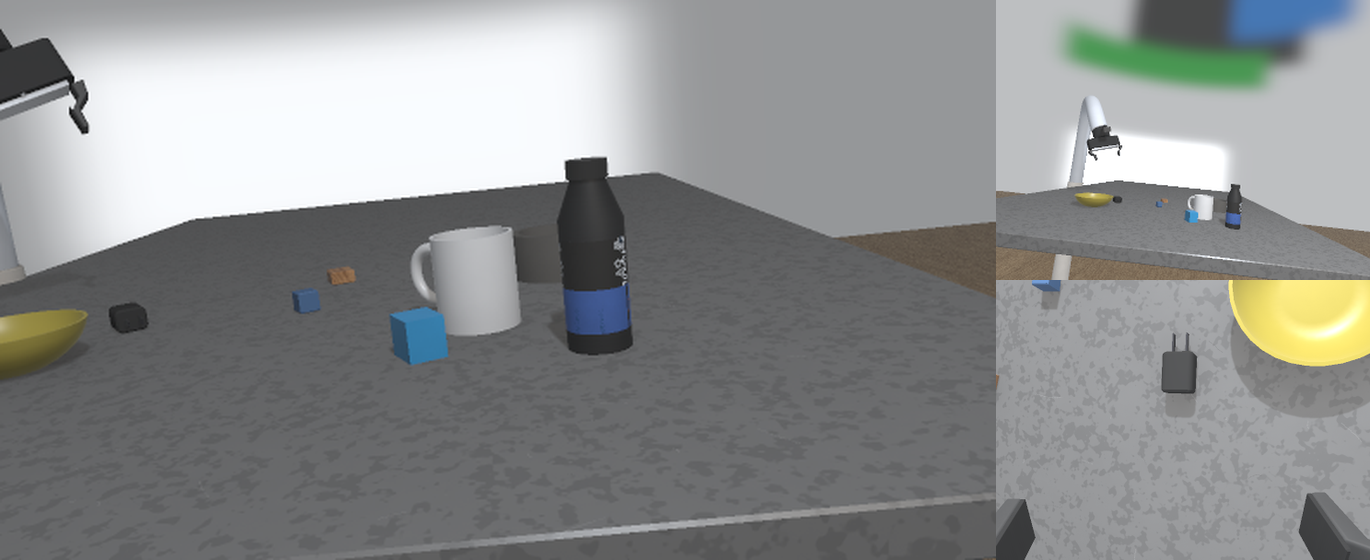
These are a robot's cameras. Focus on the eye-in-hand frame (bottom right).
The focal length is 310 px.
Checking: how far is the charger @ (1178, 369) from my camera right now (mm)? 275 millimetres
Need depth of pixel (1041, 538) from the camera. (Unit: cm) 34 centimetres
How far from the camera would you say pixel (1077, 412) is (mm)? 327 millimetres
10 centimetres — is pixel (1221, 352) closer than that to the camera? no
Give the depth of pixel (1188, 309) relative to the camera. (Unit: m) 0.30 metres
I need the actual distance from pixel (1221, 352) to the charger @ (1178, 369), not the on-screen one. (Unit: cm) 4 centimetres
